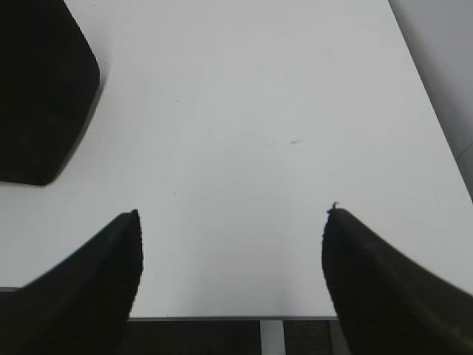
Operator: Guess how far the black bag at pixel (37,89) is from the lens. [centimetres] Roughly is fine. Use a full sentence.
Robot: In this image, the depth of the black bag is roughly 30 cm.
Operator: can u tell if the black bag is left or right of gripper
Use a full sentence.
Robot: Aligning the TCP with the black bag requires a shift to the left.
